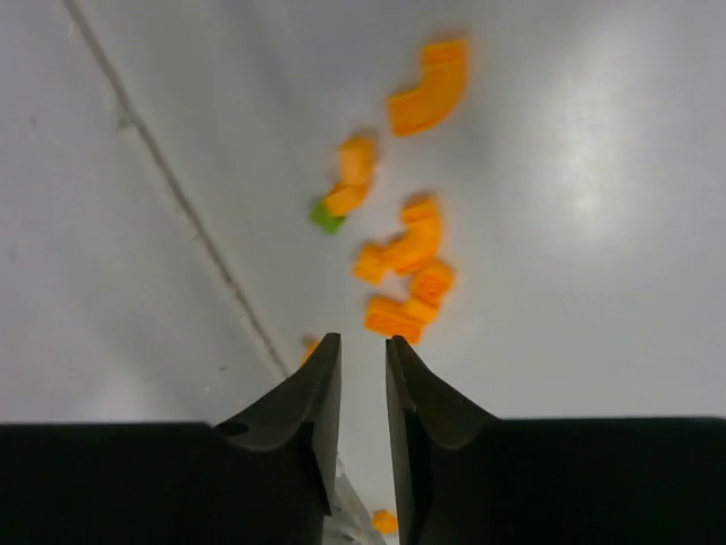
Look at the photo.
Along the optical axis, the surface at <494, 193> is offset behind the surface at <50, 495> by sixteen centimetres.
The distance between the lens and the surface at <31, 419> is forty-three centimetres.
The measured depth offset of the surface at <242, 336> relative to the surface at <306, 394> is eighteen centimetres.
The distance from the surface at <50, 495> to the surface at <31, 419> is fifty-two centimetres.
